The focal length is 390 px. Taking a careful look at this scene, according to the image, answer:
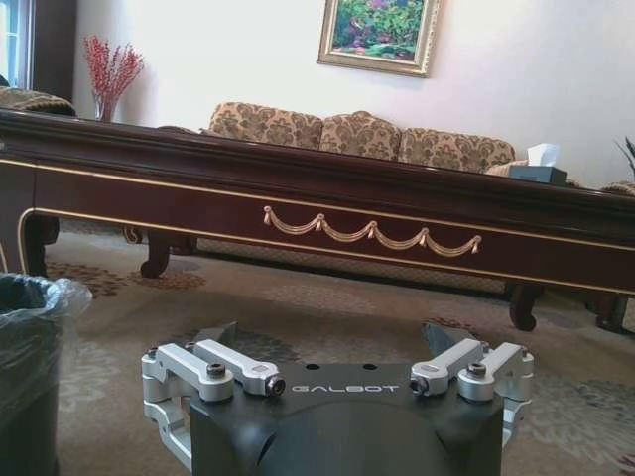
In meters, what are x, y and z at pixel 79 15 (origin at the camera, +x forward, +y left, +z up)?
(2.759, 1.666, 1.616)

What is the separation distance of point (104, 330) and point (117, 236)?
1.42 metres

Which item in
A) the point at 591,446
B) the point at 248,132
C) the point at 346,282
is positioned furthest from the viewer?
the point at 248,132

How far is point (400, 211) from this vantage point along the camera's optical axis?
782 millimetres

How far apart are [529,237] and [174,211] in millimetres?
728

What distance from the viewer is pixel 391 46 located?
2.70 m

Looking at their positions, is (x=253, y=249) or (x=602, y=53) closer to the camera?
(x=253, y=249)

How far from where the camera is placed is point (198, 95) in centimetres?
279.7

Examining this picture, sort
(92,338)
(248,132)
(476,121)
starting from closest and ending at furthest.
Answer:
(92,338) < (248,132) < (476,121)

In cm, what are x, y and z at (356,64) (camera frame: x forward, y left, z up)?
(272.5, -31.5, 123.8)

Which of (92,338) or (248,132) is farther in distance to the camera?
(248,132)

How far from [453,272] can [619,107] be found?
283.2 centimetres

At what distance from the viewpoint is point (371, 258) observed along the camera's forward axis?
0.80 meters

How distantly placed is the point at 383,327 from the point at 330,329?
203mm

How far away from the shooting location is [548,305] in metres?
1.98

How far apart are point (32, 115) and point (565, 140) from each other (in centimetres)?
309.8

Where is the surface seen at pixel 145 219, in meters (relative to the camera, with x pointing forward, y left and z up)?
(0.805, 0.347, 0.043)

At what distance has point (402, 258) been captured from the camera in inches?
31.48

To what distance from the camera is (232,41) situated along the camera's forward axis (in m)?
2.74

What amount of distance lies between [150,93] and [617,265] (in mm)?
2932

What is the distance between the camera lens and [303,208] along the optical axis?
31.05 inches

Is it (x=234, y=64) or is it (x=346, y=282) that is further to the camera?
(x=234, y=64)

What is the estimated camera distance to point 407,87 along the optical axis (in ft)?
8.98
